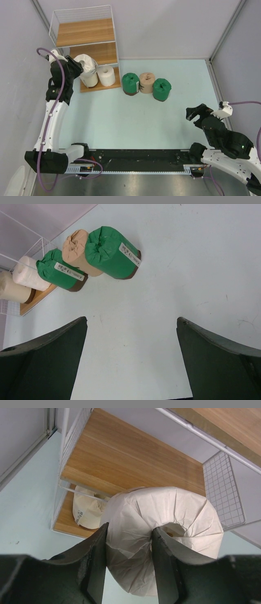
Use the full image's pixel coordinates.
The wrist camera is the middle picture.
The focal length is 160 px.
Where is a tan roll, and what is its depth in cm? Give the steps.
Pixel: (76, 244)
Opposite edges: (71, 235), (85, 272)
Size in pixels = √((85 - 71)² + (272 - 235)²) = 40 px
Actual size ≈ 11.2 cm
Distance = focal length · actual size / size in pixels = 160 · 11.2 / 40 = 44.8 cm
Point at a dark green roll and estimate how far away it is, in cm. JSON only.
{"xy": [61, 271], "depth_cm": 47.1}
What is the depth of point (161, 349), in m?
0.36
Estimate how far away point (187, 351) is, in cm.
12.0
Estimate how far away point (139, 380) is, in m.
0.37
